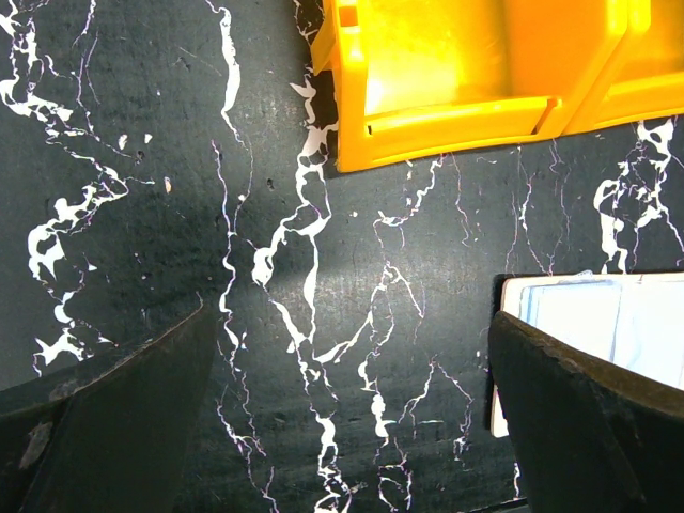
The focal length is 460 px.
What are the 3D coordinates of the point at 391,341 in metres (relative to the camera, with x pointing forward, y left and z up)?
(0.275, -0.030, -0.051)

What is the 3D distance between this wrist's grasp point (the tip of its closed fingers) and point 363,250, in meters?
0.12

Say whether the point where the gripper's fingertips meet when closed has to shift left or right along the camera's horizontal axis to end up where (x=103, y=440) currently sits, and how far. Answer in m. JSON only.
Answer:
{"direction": "left", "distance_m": 0.046}

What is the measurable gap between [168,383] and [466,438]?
238 mm

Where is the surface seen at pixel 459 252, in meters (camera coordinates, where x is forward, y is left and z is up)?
(0.273, -0.070, 0.002)

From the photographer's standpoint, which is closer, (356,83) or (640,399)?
(640,399)

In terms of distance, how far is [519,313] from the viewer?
280mm

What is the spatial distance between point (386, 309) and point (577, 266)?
12.9cm

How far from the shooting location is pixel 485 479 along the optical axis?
12.01 inches

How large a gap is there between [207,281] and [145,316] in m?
0.04

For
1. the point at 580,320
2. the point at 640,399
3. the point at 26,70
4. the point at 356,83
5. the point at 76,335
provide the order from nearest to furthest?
the point at 640,399, the point at 356,83, the point at 26,70, the point at 76,335, the point at 580,320

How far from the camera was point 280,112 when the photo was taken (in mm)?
241

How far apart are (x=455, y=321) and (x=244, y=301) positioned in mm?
126

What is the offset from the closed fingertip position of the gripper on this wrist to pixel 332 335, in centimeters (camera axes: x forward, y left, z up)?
(11.8, 0.7, -2.6)

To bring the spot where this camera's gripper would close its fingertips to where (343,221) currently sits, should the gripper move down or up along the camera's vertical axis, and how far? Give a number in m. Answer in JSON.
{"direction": "up", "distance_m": 0.038}

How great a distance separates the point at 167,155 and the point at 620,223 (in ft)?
0.90

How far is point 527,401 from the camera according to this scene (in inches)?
4.44

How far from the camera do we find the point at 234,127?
0.779ft

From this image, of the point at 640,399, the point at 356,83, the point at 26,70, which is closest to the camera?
the point at 640,399

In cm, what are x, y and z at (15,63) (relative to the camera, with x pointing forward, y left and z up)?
(21.5, 14.9, 8.8)

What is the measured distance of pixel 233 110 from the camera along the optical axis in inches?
9.30

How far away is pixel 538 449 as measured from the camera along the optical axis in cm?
10.7

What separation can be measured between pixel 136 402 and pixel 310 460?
0.669 ft

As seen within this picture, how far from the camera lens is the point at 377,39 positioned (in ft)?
0.79

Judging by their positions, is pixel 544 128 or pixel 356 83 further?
pixel 544 128

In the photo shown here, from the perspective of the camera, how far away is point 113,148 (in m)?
0.23

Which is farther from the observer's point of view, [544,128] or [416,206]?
[416,206]
